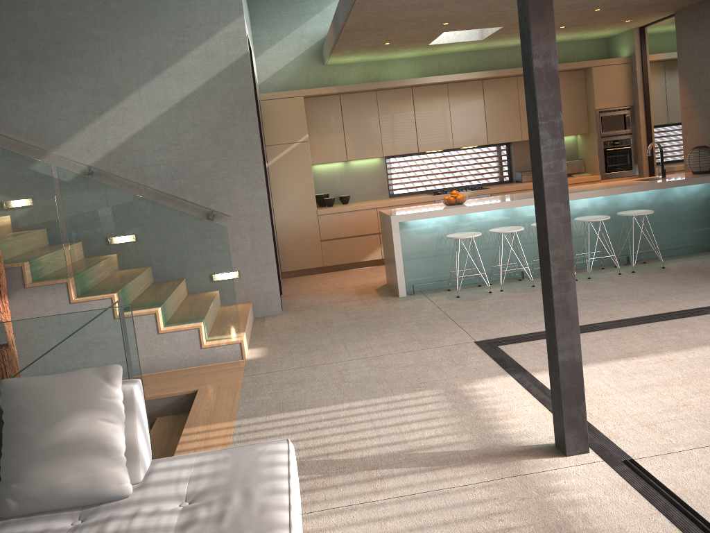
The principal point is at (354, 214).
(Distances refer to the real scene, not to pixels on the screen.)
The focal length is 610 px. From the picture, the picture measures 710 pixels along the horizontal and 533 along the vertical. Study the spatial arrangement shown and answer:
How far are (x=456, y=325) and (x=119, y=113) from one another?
3917 mm

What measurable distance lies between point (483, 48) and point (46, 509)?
825 centimetres

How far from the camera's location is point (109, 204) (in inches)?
196

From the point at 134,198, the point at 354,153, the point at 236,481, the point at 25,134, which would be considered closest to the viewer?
the point at 236,481

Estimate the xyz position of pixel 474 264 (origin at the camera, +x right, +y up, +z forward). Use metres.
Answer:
(1.26, -0.52, 6.44)

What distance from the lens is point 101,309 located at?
297 centimetres

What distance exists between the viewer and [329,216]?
8.59 m

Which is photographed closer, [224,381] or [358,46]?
[224,381]

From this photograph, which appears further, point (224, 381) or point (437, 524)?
point (224, 381)

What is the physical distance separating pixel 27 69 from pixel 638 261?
692 cm

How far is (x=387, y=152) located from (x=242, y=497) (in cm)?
697

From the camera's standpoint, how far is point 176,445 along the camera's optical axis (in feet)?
13.2

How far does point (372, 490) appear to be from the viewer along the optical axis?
9.51 feet

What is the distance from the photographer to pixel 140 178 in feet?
20.6

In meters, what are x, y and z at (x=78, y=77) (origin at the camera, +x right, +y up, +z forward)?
(-2.77, 1.37, 6.12)

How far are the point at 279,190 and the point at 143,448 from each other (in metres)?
6.11

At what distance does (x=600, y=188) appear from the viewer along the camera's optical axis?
23.0 ft

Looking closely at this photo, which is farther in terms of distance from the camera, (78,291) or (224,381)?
(78,291)

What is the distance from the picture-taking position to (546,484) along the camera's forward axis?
278 centimetres

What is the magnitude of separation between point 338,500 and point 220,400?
1.67 meters

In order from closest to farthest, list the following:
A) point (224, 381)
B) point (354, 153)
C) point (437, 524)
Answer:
point (437, 524)
point (224, 381)
point (354, 153)

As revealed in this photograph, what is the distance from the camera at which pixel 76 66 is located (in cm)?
611

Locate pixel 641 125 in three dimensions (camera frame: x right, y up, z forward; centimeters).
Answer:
(415, 129, 889)
